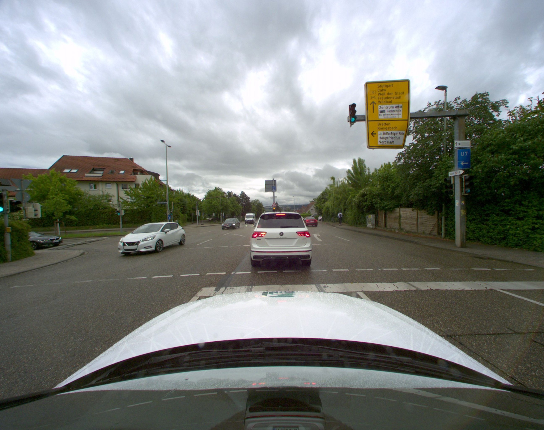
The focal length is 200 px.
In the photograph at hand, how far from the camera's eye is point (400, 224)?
649 inches

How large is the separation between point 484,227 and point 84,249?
23348 mm

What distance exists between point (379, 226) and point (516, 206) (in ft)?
37.3

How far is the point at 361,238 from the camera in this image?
13.4 meters

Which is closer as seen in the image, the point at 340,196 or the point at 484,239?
the point at 484,239

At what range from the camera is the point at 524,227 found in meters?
8.12

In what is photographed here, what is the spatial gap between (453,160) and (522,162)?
8.94 feet

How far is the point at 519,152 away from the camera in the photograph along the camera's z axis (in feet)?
24.4

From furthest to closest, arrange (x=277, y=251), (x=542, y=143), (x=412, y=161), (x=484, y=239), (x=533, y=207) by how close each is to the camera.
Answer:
(x=412, y=161)
(x=484, y=239)
(x=533, y=207)
(x=542, y=143)
(x=277, y=251)

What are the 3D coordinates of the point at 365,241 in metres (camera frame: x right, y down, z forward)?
(5.12, 1.57, 11.68)

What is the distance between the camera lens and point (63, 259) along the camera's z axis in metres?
9.20

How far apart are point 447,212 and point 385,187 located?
19.9 feet

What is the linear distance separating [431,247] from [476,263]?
3.53 metres

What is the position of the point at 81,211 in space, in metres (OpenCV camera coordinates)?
(-31.26, -0.28, 32.72)

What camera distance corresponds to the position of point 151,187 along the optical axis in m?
35.6

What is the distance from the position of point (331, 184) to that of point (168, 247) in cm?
3491

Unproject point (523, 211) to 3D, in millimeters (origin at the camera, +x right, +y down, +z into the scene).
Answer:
(10080, -109, 8293)

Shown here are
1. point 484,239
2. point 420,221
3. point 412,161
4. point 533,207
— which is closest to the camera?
point 533,207

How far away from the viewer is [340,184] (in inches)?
1307

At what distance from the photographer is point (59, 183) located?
32215 millimetres

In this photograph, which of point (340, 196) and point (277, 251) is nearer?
point (277, 251)

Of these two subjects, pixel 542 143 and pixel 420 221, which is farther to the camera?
pixel 420 221

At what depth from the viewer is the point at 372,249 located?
8902 millimetres
